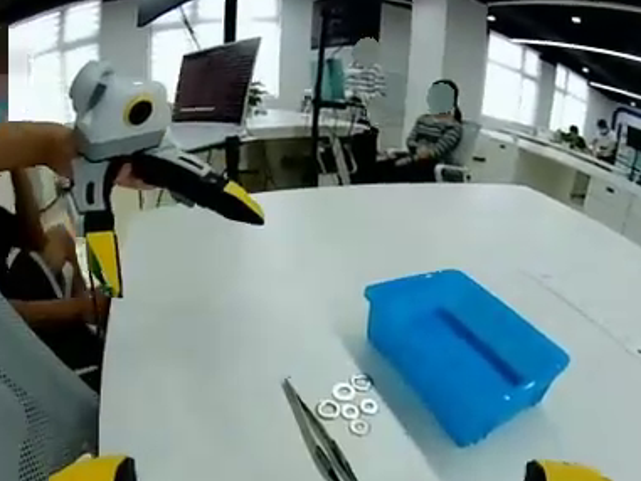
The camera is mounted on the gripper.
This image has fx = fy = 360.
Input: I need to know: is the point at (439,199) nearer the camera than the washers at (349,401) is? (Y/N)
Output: N
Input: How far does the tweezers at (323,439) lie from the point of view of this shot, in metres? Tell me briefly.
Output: 0.229 meters from the camera.
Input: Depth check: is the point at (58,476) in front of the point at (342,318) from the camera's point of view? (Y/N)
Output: Y
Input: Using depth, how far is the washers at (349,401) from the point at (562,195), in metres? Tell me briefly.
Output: Somewhere around 3.694 meters.
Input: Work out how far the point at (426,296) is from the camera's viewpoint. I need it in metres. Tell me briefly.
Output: 0.363 meters from the camera.
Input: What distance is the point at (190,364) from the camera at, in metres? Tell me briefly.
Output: That's 0.295 meters.
